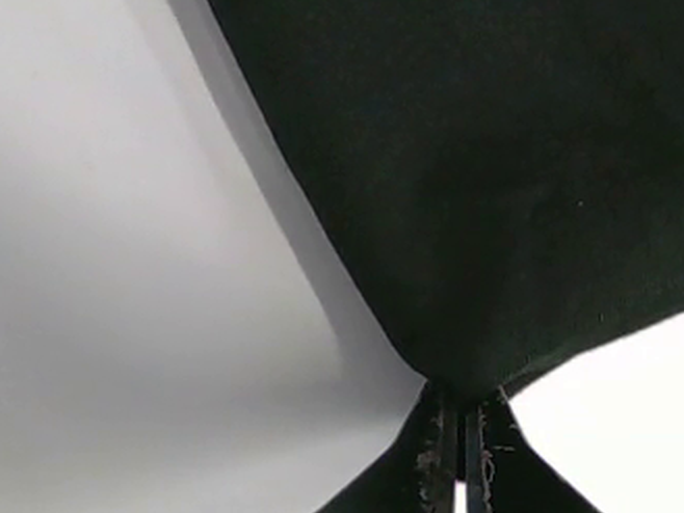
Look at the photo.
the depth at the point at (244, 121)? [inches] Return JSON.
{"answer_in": 5.2}
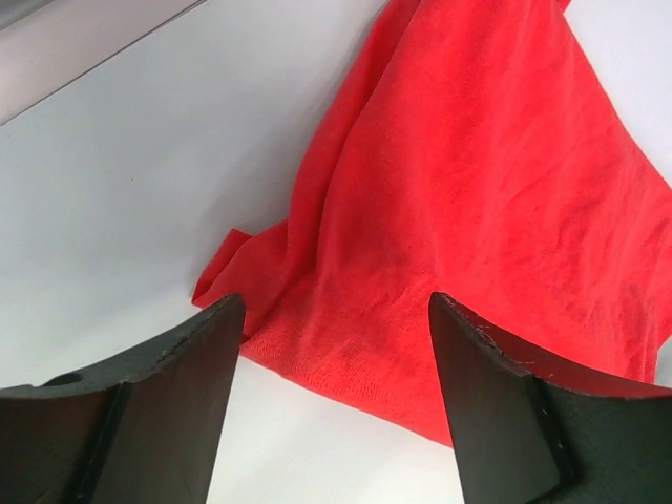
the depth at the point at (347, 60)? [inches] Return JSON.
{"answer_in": 7.0}
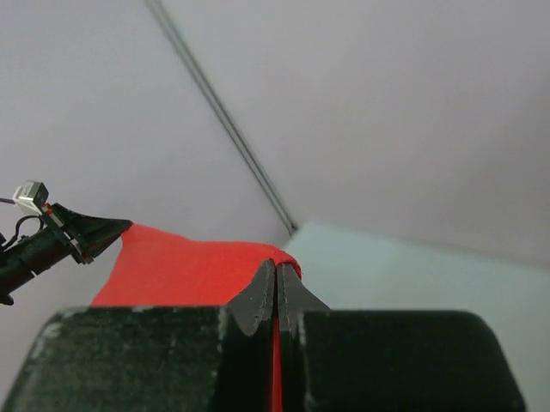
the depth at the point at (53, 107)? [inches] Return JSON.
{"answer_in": 29.1}
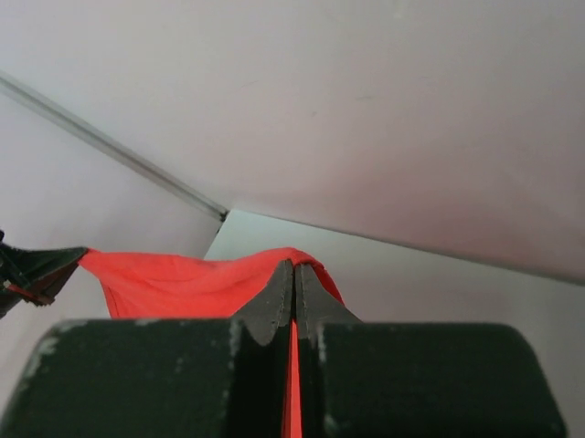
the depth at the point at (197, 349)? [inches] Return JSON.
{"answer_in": 1.4}
